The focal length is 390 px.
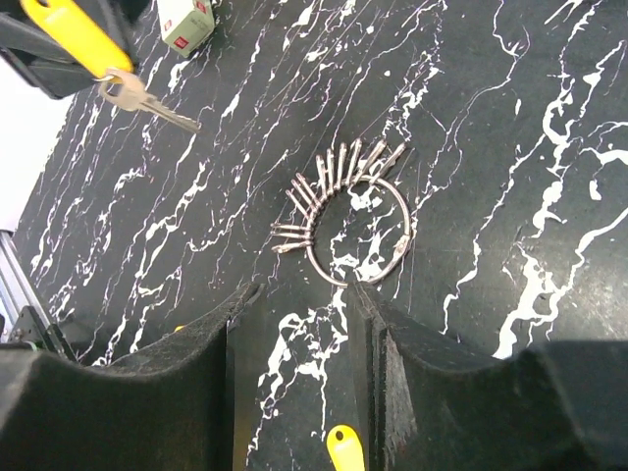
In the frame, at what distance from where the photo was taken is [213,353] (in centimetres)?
8.0

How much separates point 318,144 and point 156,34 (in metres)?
0.346

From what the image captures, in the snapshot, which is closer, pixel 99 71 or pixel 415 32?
pixel 99 71

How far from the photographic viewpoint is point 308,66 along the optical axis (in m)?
0.346

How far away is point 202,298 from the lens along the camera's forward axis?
0.358 metres

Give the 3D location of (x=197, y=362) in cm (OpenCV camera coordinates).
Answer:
(-2.2, 2.3, 7.2)

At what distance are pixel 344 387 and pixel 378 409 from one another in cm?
16.7

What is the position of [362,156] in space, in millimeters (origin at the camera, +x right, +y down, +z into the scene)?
(36, -63, 295)

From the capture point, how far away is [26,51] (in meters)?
0.216

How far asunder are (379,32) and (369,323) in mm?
275

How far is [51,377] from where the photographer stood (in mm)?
35

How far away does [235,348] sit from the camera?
3.78 inches

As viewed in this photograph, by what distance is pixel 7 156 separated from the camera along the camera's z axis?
63.3 cm

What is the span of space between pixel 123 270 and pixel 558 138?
1.416 feet

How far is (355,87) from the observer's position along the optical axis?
312 millimetres

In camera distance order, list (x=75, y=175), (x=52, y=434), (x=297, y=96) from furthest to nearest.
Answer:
(x=75, y=175) → (x=297, y=96) → (x=52, y=434)

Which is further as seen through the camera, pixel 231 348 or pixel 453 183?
pixel 453 183
